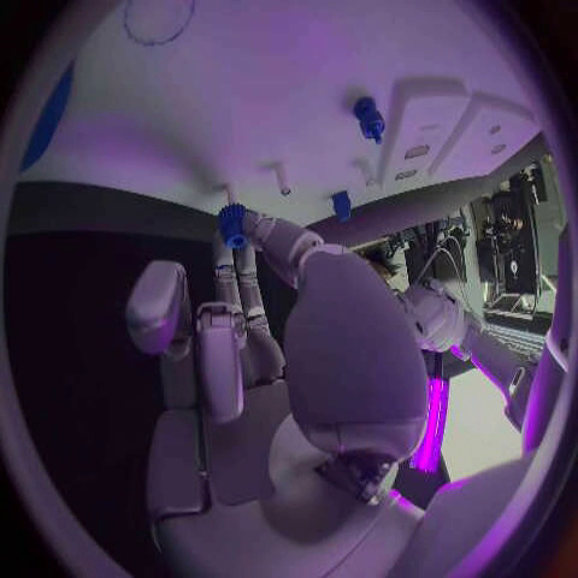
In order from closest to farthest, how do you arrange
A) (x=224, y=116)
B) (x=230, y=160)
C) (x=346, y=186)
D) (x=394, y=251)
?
(x=224, y=116)
(x=230, y=160)
(x=346, y=186)
(x=394, y=251)

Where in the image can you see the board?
(301, 84)

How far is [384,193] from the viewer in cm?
18.6

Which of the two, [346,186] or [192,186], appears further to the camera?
[346,186]

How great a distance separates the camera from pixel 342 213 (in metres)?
0.172

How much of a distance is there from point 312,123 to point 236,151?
0.161 ft

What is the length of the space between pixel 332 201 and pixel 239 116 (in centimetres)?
14.1

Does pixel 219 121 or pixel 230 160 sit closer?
pixel 219 121

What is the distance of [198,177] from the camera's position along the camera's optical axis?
0.311 feet

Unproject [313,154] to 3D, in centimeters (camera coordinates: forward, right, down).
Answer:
(10.7, 2.3, -8.2)

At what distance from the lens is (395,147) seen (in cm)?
9.1

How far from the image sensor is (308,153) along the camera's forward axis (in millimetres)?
104

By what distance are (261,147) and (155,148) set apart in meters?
0.064

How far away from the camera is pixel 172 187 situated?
0.092 meters

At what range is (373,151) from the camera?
106 millimetres

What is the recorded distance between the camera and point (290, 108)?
67 millimetres

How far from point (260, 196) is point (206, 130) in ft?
0.279

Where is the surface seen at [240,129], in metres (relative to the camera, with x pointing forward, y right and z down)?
(0.072, -0.024, -0.071)
